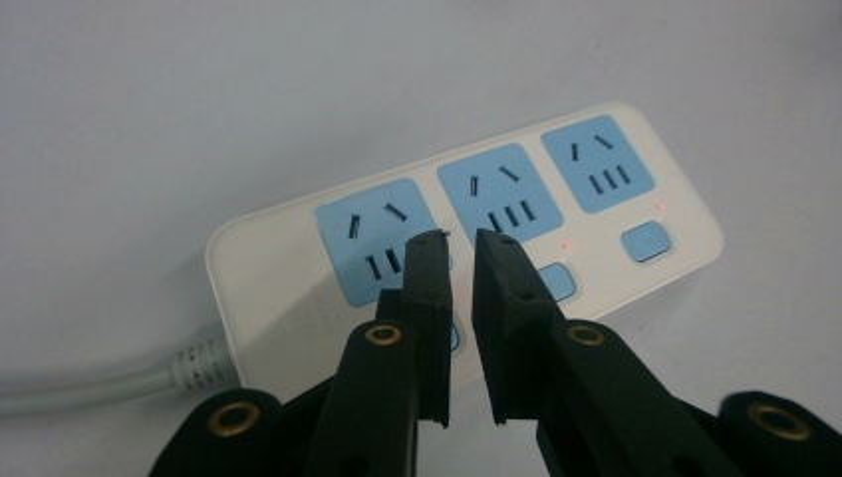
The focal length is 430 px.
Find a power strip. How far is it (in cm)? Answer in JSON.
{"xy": [574, 183], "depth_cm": 15.1}
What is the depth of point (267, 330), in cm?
11.8
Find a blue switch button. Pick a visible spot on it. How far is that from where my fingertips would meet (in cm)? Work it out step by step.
Where the fingertips would meet: at (457, 267), depth ~ 11.4 cm
Blue switch button: at (648, 243), depth ~ 14.8 cm
Ahead = object depth - fingertip depth = 14.8 - 11.4 = 3.4 cm
Right of the fingertips ~ 6.8 cm
Down from the fingertips ~ -0.6 cm
Distance = sqrt(ahead**2 + right**2 + down**2) = sqrt(3.4**2 + 6.8**2 + (-0.6)**2) = 7.6 cm
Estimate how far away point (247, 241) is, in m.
0.13
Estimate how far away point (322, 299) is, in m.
0.12
